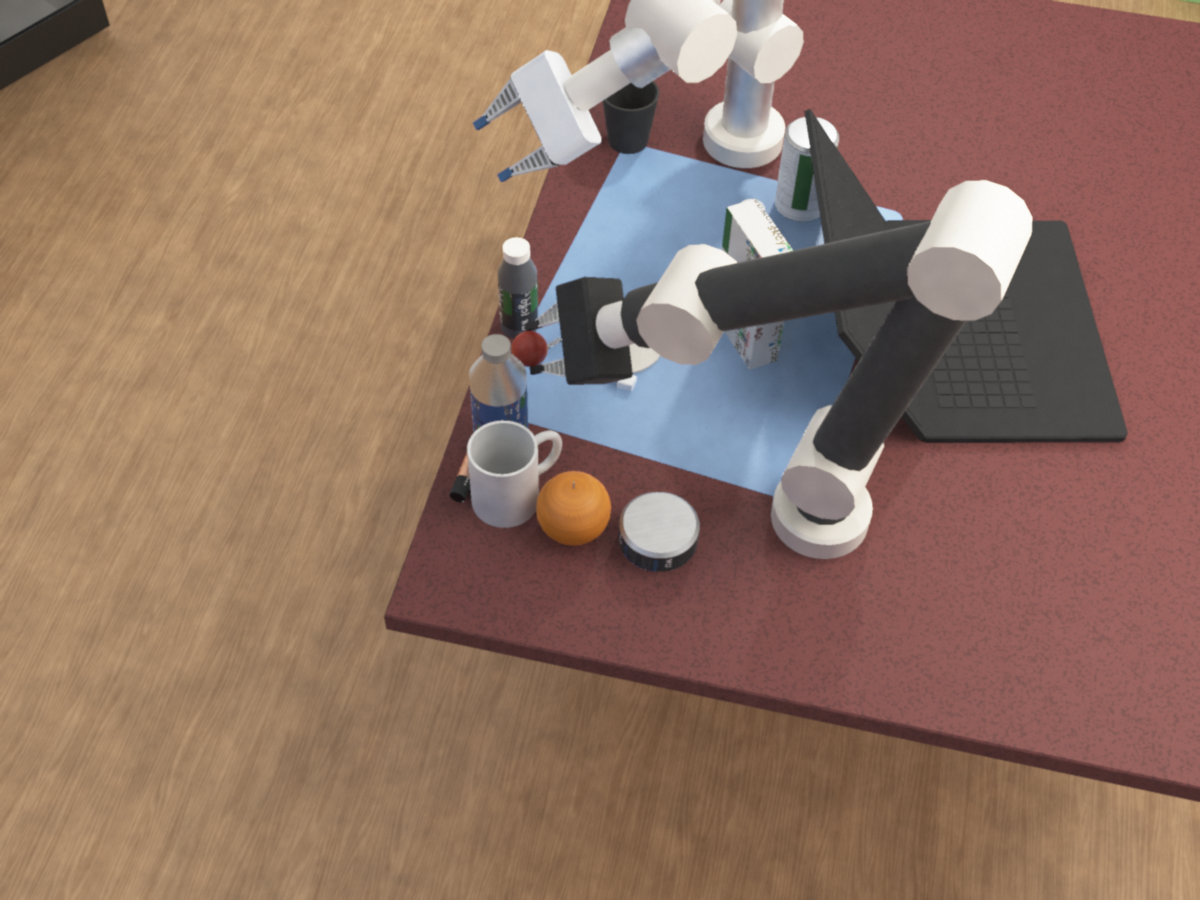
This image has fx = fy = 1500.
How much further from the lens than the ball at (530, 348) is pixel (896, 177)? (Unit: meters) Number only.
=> 0.34
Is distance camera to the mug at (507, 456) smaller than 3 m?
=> Yes
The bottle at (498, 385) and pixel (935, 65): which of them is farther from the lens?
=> pixel (935, 65)
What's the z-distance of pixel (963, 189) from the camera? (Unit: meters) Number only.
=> 1.25
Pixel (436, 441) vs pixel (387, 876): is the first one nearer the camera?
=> No
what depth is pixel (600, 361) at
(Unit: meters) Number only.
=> 1.53
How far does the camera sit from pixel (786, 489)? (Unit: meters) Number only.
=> 1.54
